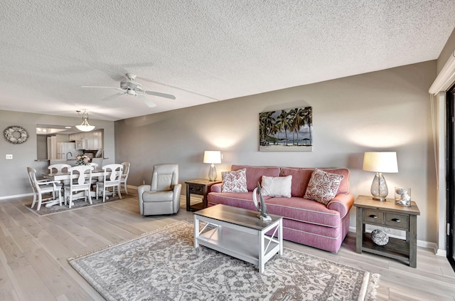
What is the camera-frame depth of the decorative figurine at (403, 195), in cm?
253.9
